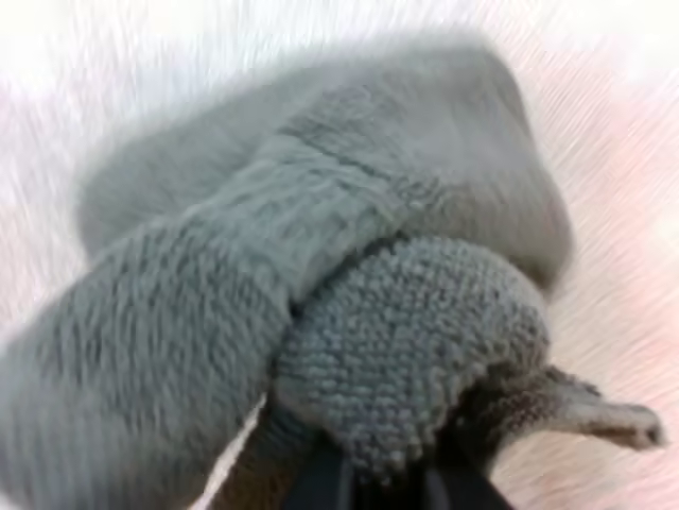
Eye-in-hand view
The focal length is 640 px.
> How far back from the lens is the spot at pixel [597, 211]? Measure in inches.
Approx. 13.1 inches.
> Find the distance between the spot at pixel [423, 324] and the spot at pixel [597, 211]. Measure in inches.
Approx. 9.2 inches.
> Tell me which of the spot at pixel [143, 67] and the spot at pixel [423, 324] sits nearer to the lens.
The spot at pixel [423, 324].
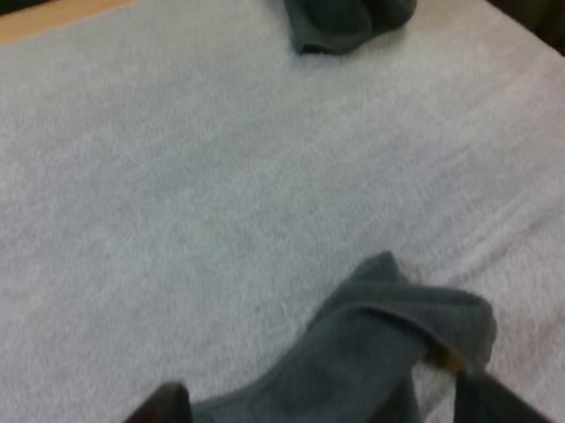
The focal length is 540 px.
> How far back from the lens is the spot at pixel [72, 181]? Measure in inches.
Approx. 17.7 inches.
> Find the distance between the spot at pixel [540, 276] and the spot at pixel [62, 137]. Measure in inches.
Approx. 16.9 inches.
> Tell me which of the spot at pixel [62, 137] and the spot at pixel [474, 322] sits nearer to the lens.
The spot at pixel [474, 322].
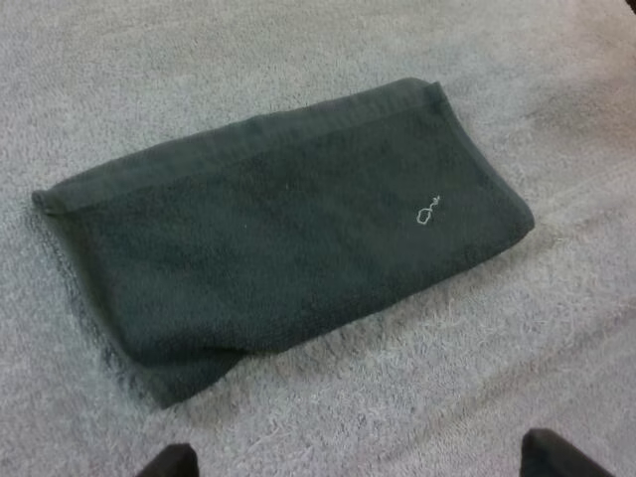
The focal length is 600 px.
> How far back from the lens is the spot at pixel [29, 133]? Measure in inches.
Approx. 13.6 inches.
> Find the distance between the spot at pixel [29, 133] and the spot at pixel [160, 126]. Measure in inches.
Approx. 2.8 inches.
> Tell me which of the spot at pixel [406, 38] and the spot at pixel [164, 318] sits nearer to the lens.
The spot at pixel [164, 318].
